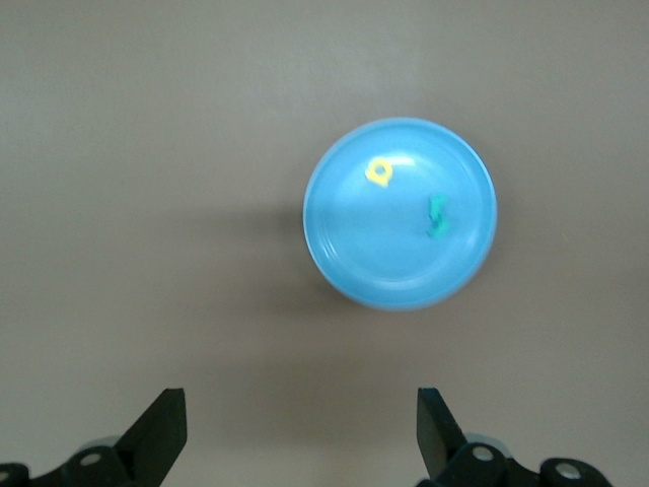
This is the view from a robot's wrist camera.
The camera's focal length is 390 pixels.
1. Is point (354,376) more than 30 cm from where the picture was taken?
Yes
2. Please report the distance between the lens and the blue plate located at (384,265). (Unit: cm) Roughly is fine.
About 43 cm.
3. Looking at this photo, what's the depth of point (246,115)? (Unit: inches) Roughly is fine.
Point (246,115) sits about 16 in away.
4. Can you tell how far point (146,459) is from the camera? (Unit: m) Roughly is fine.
Estimated at 0.12 m.
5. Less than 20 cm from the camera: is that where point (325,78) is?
No
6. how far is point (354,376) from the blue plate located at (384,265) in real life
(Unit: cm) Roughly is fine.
15 cm or so.
